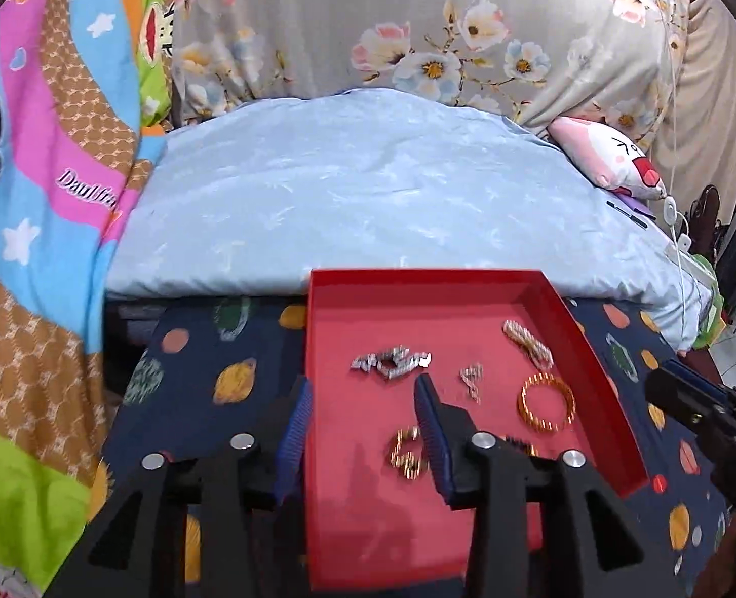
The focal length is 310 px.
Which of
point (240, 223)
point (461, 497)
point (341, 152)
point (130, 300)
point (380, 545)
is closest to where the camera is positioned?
point (461, 497)

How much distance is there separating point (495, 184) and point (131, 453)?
0.632m

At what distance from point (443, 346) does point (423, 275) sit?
6.8cm

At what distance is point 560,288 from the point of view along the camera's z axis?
0.324m

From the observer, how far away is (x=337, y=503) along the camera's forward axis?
174mm

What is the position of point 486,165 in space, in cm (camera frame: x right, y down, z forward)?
(25.2, -28.3, 58.5)

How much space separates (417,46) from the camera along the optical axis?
70.4 cm

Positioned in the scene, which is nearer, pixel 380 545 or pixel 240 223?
pixel 380 545

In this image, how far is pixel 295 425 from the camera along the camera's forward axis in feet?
0.293

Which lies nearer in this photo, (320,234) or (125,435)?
(125,435)

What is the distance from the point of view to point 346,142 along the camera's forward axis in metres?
0.585

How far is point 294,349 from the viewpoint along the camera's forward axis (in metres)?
0.264

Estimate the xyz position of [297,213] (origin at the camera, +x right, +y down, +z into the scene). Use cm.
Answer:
(-8.4, -10.3, 35.7)

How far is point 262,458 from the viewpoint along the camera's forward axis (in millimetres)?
71

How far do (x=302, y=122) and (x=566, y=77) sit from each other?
0.885 m

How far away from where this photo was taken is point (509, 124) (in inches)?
34.24

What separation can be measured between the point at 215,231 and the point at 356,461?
27.8 centimetres

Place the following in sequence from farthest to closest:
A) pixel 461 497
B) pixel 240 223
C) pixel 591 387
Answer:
pixel 240 223, pixel 591 387, pixel 461 497

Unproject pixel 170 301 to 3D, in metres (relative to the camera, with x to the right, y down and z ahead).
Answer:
(-0.214, 0.002, 0.290)

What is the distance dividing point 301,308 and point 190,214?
0.661ft

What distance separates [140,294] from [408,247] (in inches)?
11.51

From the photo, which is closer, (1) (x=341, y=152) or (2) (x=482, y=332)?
(2) (x=482, y=332)

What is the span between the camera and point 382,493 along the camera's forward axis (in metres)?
0.181
